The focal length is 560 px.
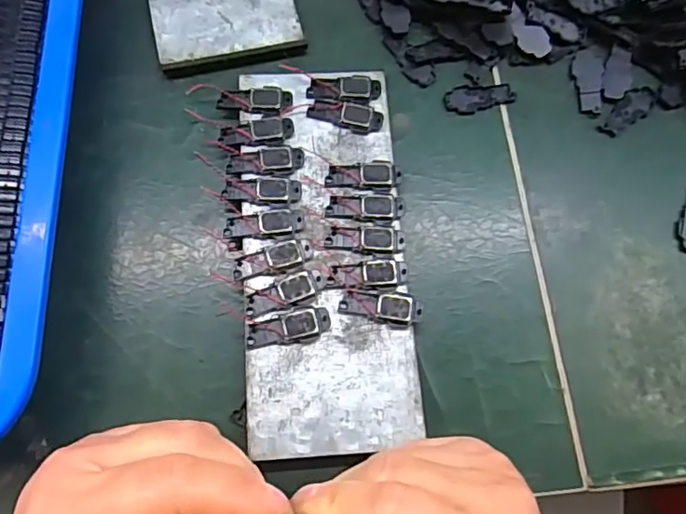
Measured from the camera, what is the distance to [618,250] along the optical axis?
0.296 meters

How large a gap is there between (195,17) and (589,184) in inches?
9.26

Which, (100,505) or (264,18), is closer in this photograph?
(100,505)

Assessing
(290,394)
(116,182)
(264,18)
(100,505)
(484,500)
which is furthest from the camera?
(264,18)

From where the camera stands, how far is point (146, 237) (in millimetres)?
276

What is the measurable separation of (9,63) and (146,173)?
90mm

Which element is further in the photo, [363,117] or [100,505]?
[363,117]

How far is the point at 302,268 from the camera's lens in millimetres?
268

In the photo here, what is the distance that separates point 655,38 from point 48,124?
32.6cm

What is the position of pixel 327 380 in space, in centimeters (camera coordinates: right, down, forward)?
(-0.7, 5.6, 25.5)

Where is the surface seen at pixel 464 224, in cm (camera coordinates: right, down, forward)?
(6.3, -1.7, 29.3)

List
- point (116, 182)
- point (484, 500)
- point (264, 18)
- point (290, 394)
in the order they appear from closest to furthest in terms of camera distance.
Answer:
point (484, 500)
point (290, 394)
point (116, 182)
point (264, 18)

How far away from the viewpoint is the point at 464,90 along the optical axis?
31.6 cm

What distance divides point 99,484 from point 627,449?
229mm

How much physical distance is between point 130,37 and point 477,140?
20.2cm

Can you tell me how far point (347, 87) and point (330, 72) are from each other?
0.056 feet

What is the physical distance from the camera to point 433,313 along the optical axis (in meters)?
0.278

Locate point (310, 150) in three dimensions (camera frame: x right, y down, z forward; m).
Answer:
(-0.017, -0.056, 0.291)

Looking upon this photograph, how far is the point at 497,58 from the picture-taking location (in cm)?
32.3

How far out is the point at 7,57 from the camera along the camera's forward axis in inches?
11.11

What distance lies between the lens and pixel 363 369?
25.9cm

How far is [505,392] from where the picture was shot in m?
0.270

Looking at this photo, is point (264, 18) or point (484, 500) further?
point (264, 18)
